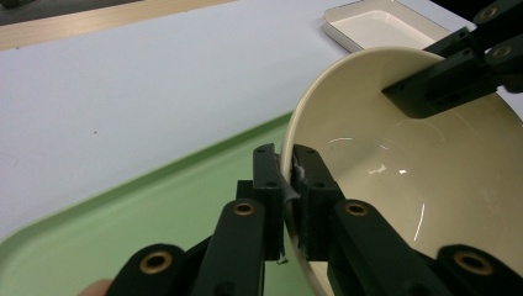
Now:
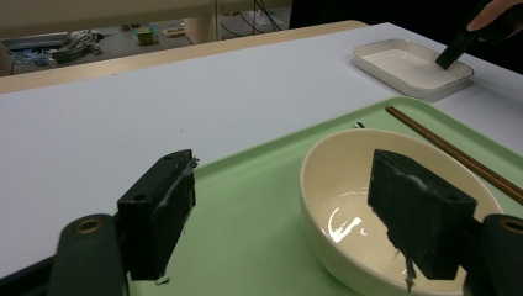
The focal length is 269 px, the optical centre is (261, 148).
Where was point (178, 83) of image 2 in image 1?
[100, 61]
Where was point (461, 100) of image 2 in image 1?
hidden
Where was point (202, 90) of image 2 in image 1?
[130, 72]
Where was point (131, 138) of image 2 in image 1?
[26, 145]
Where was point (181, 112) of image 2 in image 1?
[98, 105]
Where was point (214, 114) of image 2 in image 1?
[139, 106]
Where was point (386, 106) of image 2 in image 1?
hidden
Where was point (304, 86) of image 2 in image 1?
[258, 64]
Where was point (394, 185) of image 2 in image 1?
on the gripper
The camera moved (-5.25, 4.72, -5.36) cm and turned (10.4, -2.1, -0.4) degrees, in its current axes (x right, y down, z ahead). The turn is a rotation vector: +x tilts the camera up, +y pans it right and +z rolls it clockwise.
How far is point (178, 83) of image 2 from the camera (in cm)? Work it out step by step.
Match in image 1: (100, 61)
Lens distortion: small
Without the rotation = (100, 61) rotated by (-10.4, 2.1, 0.4) degrees = (120, 113)
Shift in x = 120 − 178 = -58 px
Pixels from centre = 120 − 261 = -141 px
Depth = (focal length × move right − pixels from centre × move ahead) ÷ shift = (269 × (-5.25) − (-141) × (-5.36)) ÷ (-58) = (-1412.25 − 755.76) ÷ (-58) = -2168.01 ÷ (-58) = 37.4 cm
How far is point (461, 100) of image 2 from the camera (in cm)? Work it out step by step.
Match in image 1: hidden, so can't triangulate
Depth by eye ≈ 39.1 cm
